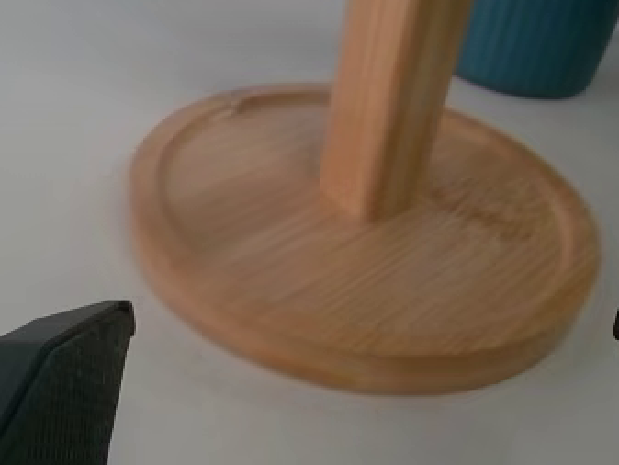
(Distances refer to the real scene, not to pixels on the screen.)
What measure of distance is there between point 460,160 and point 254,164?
0.220 ft

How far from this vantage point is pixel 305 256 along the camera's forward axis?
0.181m

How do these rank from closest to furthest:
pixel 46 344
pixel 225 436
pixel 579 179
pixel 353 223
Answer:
1. pixel 46 344
2. pixel 225 436
3. pixel 353 223
4. pixel 579 179

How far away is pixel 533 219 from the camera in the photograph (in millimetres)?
211

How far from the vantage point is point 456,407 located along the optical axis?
0.164m

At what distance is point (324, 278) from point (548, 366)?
0.061 meters

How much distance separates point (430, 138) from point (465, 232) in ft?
0.096

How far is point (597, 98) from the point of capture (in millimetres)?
317

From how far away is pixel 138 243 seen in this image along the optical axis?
0.607 ft

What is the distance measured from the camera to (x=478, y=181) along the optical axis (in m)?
0.224

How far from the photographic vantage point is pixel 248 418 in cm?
15.5

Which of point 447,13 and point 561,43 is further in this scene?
point 561,43

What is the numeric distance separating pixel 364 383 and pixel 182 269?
51 mm

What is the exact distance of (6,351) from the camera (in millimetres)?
75

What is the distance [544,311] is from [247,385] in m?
0.075

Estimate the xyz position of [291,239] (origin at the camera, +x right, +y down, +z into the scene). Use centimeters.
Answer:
(-0.5, 0.2, 18.5)

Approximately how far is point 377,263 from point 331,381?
0.037 meters

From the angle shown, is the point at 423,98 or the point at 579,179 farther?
the point at 579,179

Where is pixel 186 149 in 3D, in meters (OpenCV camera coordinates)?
(-0.036, -0.024, 0.213)

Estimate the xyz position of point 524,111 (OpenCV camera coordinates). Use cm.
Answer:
(8.7, -4.9, 29.5)

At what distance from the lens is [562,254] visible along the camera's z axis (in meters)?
0.196

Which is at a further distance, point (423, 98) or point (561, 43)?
point (561, 43)

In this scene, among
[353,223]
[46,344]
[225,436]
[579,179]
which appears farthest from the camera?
[579,179]
